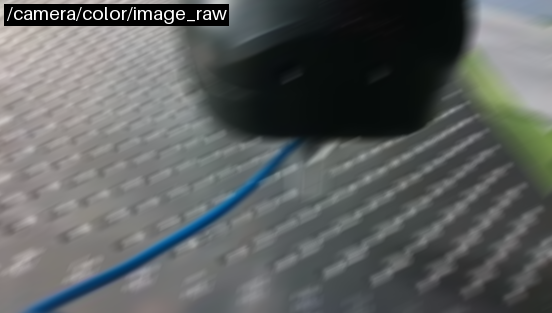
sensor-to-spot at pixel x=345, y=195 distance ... 19.9 centimeters
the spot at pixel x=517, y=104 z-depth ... 34.2 centimeters
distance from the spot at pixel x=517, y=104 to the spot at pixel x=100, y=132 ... 32.9 centimeters
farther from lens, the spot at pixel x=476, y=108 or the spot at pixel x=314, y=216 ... the spot at pixel x=476, y=108
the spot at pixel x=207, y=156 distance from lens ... 20.3 centimeters
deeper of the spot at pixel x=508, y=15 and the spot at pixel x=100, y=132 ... the spot at pixel x=508, y=15
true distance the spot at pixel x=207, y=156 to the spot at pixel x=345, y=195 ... 7.3 centimeters
